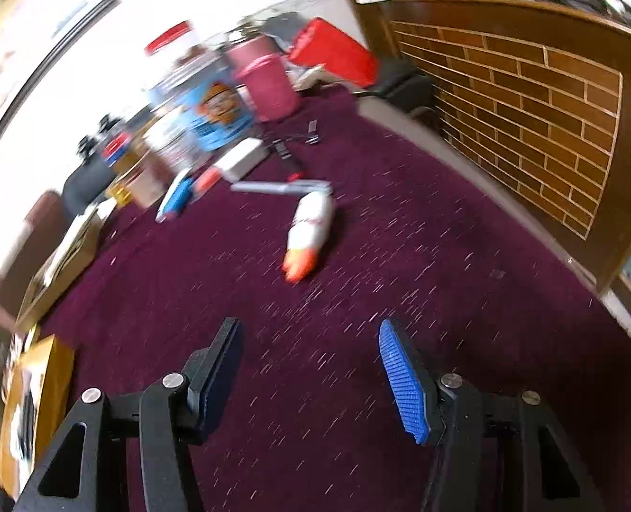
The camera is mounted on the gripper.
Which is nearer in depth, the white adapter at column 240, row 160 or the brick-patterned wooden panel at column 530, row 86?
white adapter

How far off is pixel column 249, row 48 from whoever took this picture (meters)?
0.337

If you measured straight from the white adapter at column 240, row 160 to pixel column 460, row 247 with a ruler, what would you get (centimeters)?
28.0

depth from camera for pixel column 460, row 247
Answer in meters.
0.173

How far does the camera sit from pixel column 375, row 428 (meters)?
0.137

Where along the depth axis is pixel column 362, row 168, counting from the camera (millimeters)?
263

